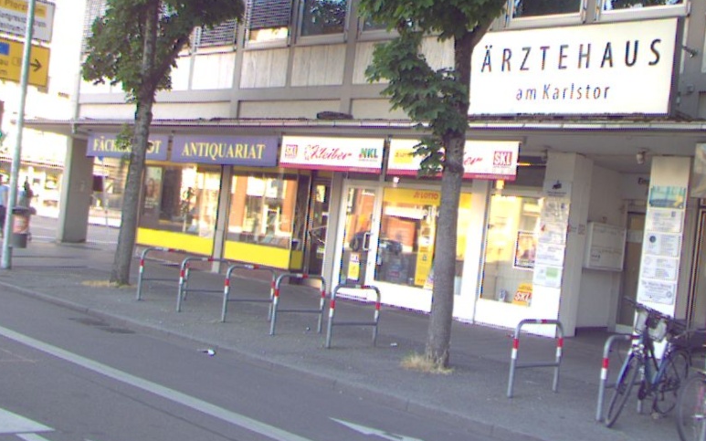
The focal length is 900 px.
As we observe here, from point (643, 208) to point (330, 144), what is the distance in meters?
5.72

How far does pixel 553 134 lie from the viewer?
1270 cm

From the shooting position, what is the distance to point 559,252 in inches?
568

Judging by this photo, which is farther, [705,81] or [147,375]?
[705,81]

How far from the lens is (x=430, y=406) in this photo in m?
8.47

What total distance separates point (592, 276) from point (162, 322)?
7598mm

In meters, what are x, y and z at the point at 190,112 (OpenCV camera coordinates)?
(-3.91, -2.49, 22.00)

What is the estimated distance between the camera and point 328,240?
73.2ft

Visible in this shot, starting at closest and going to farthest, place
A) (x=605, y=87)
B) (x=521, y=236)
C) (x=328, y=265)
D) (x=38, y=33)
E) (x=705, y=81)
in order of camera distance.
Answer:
(x=605, y=87)
(x=705, y=81)
(x=521, y=236)
(x=328, y=265)
(x=38, y=33)

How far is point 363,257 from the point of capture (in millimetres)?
18568

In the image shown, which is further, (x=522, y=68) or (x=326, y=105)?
(x=326, y=105)

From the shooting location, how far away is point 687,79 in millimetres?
13248

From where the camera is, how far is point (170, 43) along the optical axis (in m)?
15.8

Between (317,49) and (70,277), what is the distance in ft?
21.8

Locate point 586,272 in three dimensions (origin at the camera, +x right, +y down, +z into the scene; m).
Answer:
(4.09, 0.87, 15.58)

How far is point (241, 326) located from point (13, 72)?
947 centimetres

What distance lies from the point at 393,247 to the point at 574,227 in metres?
5.28

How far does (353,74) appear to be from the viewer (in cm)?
1815

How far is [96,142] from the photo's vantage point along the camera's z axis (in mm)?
21733

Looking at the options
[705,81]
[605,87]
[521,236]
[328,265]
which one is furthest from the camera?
[328,265]

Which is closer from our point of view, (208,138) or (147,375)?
(147,375)

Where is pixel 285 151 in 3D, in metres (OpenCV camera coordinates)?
(-1.26, -1.25, 16.97)

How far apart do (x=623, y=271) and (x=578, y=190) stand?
2219 millimetres
